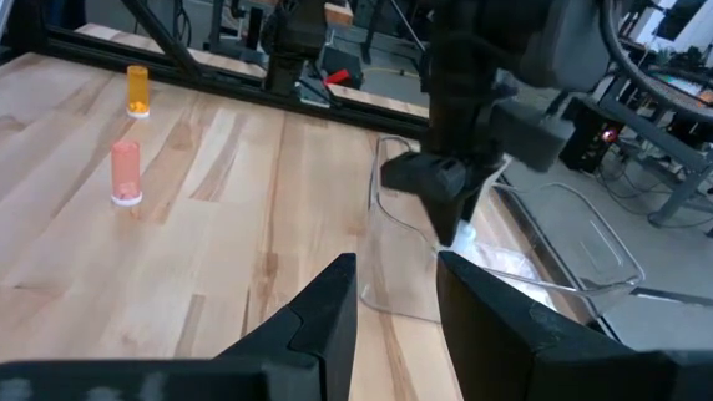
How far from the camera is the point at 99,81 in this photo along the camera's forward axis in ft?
1.941

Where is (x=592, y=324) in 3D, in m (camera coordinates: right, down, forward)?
(0.251, 0.132, 0.422)

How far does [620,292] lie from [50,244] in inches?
18.96

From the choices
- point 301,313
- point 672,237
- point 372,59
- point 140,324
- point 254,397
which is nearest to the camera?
point 254,397

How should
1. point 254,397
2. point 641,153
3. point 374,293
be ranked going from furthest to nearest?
point 641,153 > point 374,293 > point 254,397

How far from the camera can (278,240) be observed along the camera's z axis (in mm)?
420

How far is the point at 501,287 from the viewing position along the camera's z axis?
83mm

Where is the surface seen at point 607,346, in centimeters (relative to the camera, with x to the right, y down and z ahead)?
(3.7, 2.2, 5.9)

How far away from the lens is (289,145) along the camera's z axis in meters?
0.592

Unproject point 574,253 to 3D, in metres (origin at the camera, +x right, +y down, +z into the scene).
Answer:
(0.246, 0.060, 0.452)

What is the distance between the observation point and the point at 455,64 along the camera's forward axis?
0.979ft

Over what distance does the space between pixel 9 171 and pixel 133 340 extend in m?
0.240

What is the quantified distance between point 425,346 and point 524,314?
12.19 inches

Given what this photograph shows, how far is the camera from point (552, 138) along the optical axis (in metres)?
0.292

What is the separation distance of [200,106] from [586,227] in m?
0.545

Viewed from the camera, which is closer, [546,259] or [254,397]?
[254,397]

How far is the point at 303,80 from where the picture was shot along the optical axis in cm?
73.1

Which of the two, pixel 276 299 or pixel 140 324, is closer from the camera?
pixel 140 324

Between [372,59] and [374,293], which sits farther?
[372,59]

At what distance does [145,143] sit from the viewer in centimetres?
49.4

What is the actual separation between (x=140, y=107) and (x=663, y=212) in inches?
134.75

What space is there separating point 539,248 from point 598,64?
332 mm

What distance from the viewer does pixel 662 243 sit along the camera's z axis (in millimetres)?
2680
